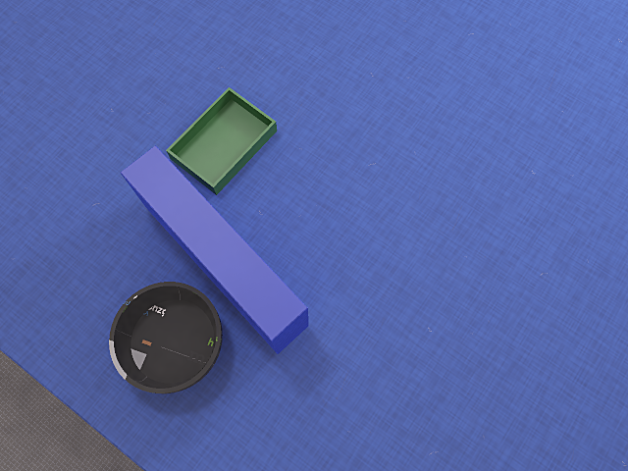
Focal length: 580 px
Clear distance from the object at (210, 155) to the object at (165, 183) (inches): 0.7 in
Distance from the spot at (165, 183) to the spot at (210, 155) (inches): 4.7 in
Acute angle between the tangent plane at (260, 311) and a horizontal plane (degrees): 0 deg
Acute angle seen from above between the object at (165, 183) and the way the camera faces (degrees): 43 deg
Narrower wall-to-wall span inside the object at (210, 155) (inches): 2.6 in
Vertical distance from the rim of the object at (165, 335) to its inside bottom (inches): 1.2 in
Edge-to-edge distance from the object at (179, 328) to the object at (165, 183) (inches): 0.6 in
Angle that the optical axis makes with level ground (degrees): 71 deg
